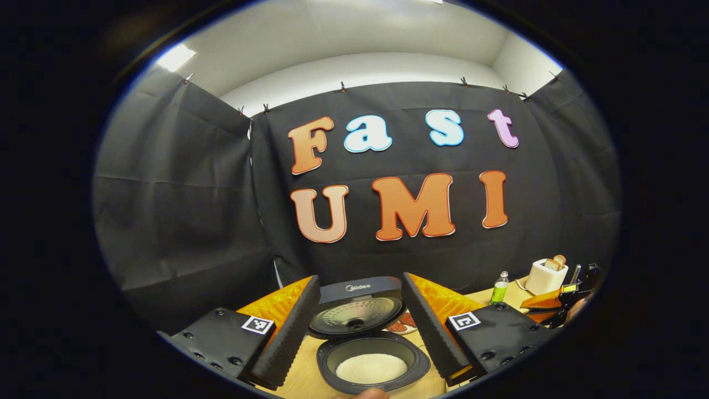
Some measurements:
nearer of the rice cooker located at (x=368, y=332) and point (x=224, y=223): The rice cooker located at (x=368, y=332)
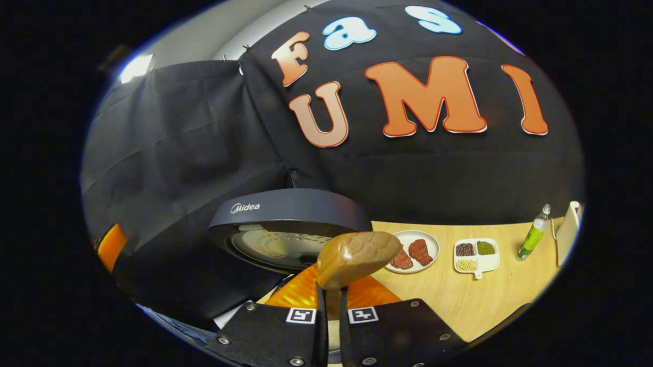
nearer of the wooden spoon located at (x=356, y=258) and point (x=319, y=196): The wooden spoon located at (x=356, y=258)
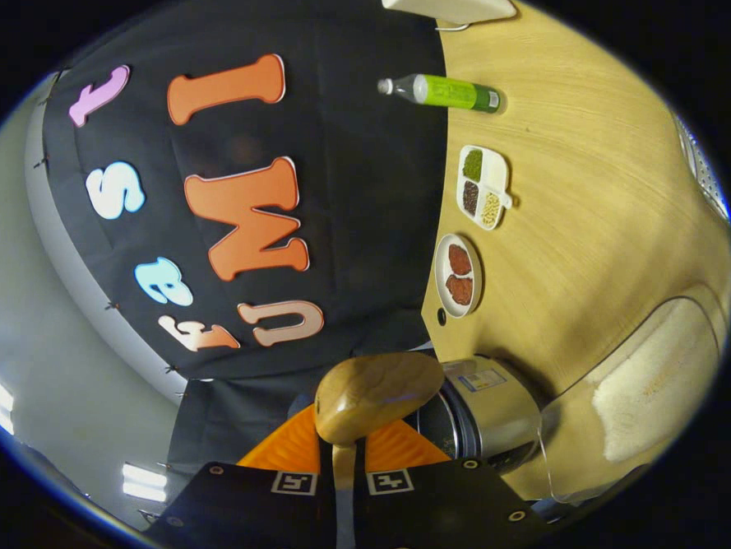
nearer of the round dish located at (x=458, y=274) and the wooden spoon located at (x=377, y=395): The wooden spoon
